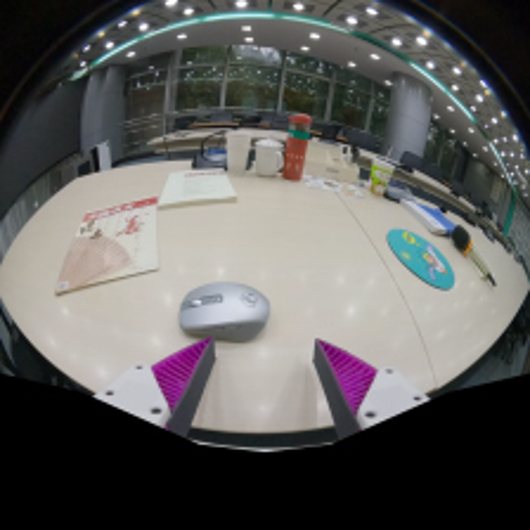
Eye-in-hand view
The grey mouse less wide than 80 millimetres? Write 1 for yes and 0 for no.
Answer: 1
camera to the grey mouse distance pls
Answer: approximately 198 millimetres
